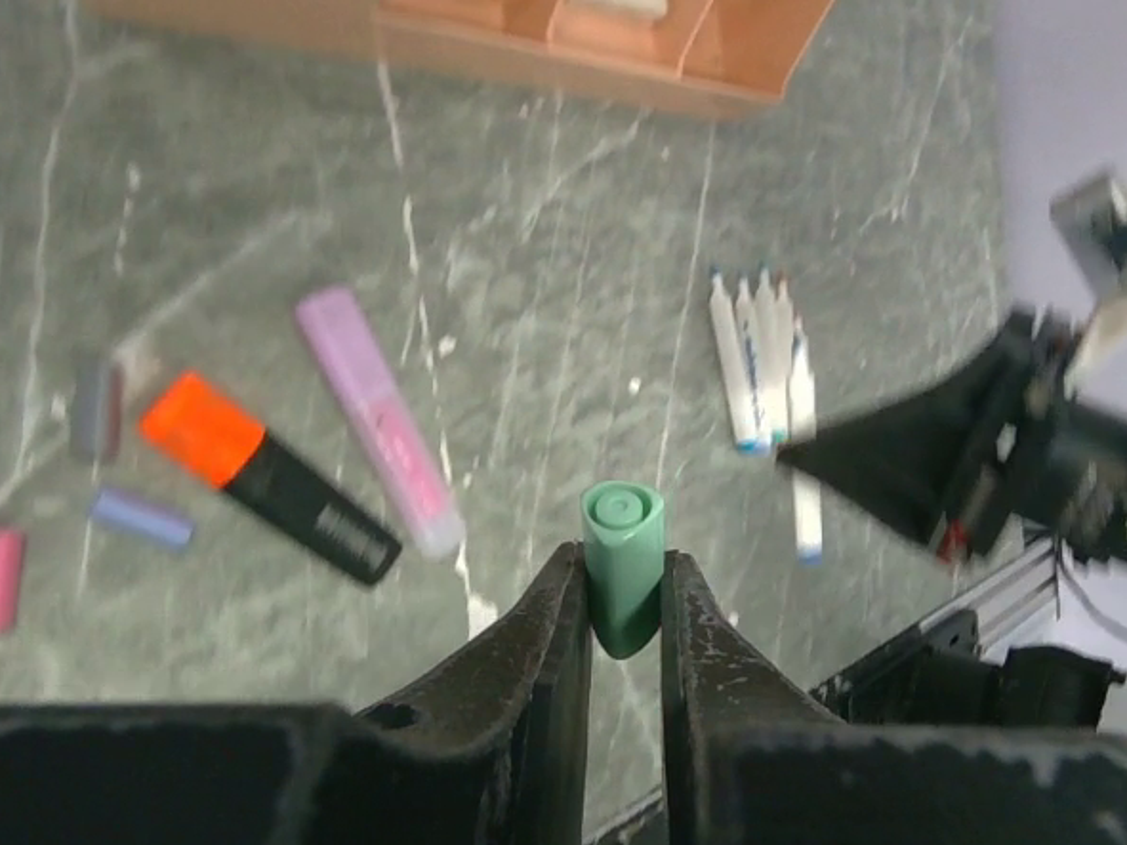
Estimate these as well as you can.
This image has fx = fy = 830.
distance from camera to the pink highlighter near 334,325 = 311 mm
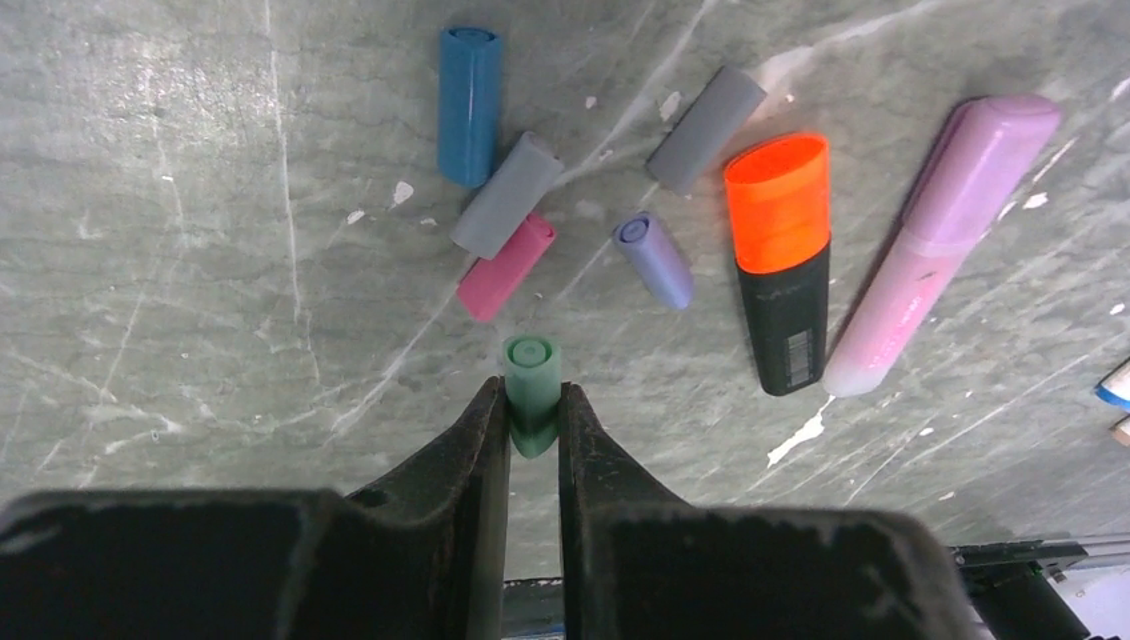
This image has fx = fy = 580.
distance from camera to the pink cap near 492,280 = 150 mm
